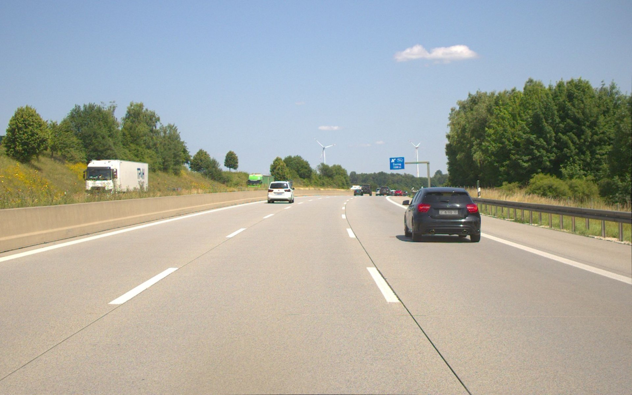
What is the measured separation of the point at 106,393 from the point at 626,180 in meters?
46.4

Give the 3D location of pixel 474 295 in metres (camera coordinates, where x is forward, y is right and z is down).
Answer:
(15.41, 2.20, 1.38)

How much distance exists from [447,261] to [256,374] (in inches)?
520

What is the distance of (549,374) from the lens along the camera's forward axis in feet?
29.8

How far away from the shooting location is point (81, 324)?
39.1 feet

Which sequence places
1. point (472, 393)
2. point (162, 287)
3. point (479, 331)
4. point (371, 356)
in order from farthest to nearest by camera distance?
point (162, 287) → point (479, 331) → point (371, 356) → point (472, 393)

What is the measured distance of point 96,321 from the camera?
40.2ft

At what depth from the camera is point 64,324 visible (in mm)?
11939

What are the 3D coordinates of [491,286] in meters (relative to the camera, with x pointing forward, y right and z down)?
(16.71, 2.64, 1.37)

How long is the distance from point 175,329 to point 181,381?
124 inches

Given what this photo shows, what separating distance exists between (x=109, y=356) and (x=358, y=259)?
1271 centimetres

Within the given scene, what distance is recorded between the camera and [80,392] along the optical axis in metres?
8.17

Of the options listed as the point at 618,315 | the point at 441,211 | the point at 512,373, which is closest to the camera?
the point at 512,373

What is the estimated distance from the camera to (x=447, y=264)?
20.8 metres

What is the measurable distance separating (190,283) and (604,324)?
6.70 m

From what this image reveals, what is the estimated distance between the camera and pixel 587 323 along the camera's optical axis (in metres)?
12.4

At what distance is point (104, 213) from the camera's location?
113 feet

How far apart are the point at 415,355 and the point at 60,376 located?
3.10 meters

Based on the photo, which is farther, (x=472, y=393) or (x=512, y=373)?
(x=512, y=373)

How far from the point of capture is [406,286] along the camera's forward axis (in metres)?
16.6

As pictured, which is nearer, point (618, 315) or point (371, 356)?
point (371, 356)

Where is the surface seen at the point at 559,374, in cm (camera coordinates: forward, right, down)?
(908, 198, 145)

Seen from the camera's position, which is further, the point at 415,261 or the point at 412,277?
the point at 415,261
